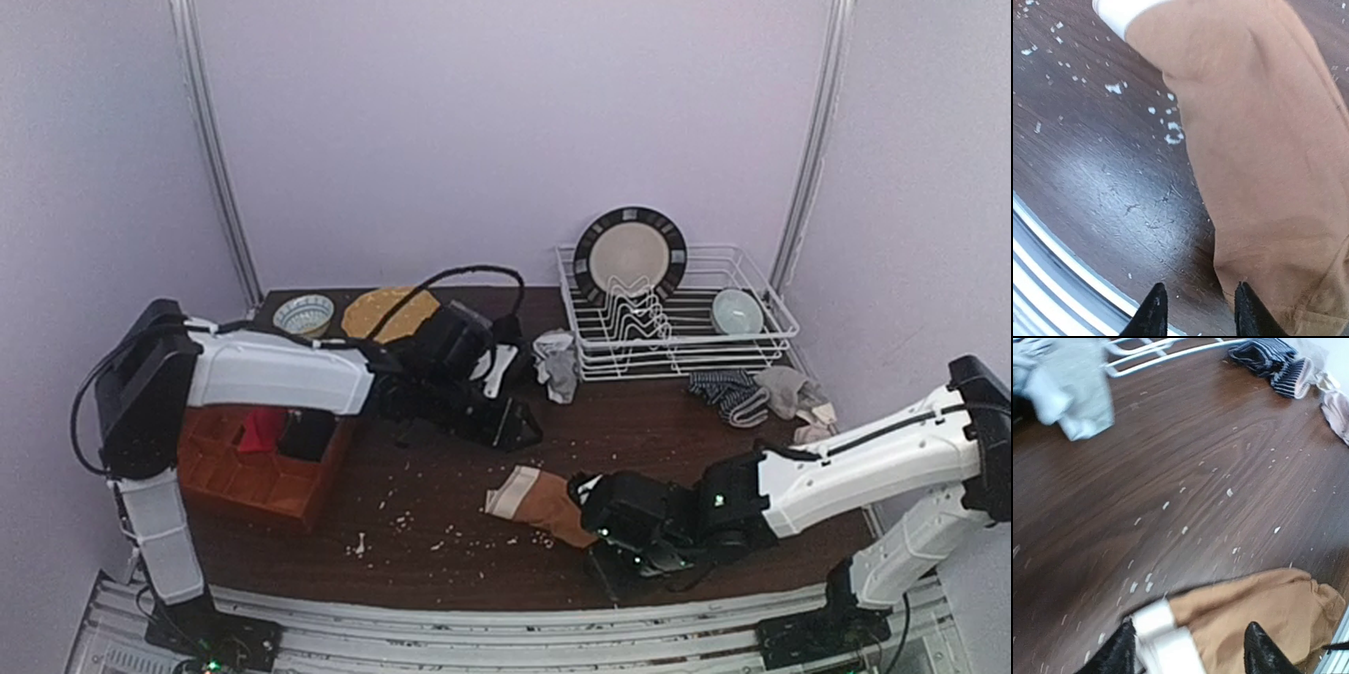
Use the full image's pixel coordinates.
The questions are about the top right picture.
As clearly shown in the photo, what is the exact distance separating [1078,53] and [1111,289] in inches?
6.35

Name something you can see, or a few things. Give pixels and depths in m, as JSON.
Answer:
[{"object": "table", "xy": [1075, 181], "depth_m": 0.141}, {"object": "tan underwear", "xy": [1270, 161], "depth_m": 0.112}]

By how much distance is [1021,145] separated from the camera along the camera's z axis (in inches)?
5.94

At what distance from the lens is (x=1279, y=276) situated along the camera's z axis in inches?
4.15

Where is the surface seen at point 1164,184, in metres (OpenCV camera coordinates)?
(-0.009, 0.009, 0.131)

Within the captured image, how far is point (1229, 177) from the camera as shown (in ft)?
0.387

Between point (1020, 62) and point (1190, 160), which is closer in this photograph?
point (1190, 160)

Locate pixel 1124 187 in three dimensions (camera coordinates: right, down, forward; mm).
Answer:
(-33, 12, 135)

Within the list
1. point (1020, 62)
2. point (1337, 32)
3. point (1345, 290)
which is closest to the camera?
point (1345, 290)

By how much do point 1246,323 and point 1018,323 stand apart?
0.668 feet

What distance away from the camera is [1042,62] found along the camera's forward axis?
0.497 ft

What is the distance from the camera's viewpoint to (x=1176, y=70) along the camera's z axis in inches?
4.95

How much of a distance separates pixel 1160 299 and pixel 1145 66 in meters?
0.125

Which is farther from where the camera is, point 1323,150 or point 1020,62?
point 1020,62

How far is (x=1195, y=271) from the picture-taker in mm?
127

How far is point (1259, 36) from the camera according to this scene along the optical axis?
0.382 feet

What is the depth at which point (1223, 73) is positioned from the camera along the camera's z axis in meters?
0.119

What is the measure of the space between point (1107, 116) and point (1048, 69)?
0.230 feet
